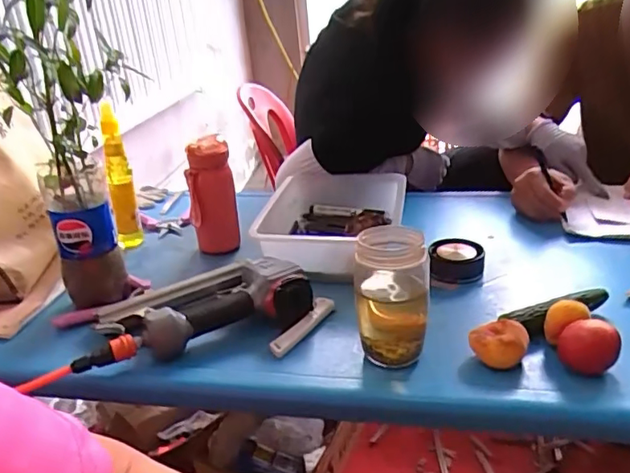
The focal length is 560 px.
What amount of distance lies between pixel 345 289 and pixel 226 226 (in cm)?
22.8

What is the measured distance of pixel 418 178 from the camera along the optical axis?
1071mm

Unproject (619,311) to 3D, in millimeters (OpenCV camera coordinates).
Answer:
(361, 89, 662)

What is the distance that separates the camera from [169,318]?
606mm

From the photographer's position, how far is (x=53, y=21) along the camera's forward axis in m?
0.603

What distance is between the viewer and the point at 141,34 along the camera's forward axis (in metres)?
1.359

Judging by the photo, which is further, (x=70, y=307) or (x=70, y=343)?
(x=70, y=307)

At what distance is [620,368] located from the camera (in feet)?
1.892

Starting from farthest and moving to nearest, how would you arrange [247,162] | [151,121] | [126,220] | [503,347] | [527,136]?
[247,162] > [151,121] > [527,136] > [126,220] > [503,347]

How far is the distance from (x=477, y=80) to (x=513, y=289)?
466 millimetres

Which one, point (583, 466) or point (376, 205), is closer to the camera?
point (376, 205)

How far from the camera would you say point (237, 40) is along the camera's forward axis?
62.60 inches

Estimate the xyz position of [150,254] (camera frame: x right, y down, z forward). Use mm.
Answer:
(-250, 28, 847)

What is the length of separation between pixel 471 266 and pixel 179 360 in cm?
39.4

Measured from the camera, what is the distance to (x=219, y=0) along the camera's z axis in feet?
4.711

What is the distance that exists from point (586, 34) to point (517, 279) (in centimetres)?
57.6

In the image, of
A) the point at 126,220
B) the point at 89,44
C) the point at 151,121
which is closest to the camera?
the point at 89,44

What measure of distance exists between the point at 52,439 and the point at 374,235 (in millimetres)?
404

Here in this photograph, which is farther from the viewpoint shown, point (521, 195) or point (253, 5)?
point (253, 5)

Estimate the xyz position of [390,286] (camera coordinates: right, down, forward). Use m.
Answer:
(0.078, 0.051, 0.570)

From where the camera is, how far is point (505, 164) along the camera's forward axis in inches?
43.14

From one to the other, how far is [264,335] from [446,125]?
0.738 metres

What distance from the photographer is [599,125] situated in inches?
44.62
